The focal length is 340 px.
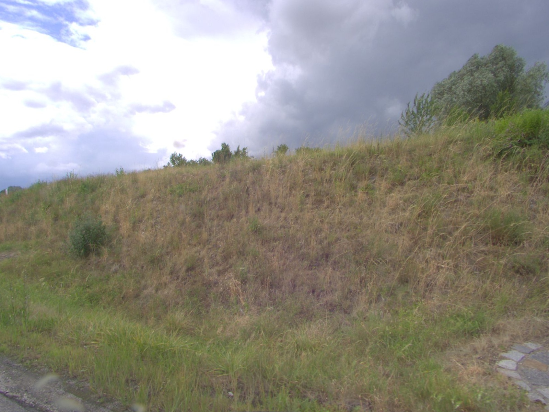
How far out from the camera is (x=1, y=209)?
19787 millimetres

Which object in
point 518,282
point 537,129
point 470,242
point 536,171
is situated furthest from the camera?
point 537,129

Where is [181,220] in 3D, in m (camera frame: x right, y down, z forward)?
(-2.67, 0.41, 9.53)

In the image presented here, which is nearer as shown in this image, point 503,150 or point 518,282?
point 518,282

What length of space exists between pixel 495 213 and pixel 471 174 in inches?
70.6

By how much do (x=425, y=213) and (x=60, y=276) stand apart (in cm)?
851

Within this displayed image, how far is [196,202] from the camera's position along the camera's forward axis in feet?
32.7

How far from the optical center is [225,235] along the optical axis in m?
8.14

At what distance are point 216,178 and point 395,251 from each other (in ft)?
21.7

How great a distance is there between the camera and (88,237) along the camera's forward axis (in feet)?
30.8

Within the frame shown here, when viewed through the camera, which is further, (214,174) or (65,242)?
(214,174)

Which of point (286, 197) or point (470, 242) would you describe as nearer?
point (470, 242)

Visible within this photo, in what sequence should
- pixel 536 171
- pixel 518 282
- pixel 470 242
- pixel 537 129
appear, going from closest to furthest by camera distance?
pixel 518 282, pixel 470 242, pixel 536 171, pixel 537 129

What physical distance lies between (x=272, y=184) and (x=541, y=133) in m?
6.12

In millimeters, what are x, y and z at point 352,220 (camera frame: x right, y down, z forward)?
(1633, 290, 7112)

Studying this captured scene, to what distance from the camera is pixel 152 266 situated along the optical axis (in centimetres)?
808

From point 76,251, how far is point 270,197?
5748 millimetres

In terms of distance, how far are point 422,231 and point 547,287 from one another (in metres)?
2.09

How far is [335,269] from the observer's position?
6.23 m

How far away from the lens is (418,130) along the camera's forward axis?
401 inches

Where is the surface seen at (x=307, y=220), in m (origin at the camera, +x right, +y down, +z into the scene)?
(0.73, 0.31, 7.54)

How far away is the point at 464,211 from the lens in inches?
255

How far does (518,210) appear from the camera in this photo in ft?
18.6
